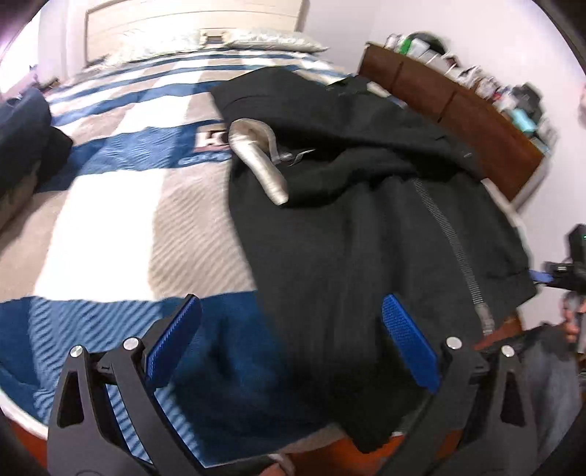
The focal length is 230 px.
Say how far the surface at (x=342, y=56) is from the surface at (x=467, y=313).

Best guess: 87.8 inches.

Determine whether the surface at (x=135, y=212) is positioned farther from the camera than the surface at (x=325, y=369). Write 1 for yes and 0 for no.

1

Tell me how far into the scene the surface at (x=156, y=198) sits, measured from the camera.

7.4 inches or so.

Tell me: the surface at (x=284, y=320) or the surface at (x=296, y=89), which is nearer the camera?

Pretty sure it's the surface at (x=284, y=320).

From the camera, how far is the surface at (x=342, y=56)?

Approximately 60.6 inches.

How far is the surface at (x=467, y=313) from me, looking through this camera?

Roughly 6.3 inches from the viewpoint.

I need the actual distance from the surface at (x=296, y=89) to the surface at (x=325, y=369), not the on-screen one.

Straight line: 12.3 inches.

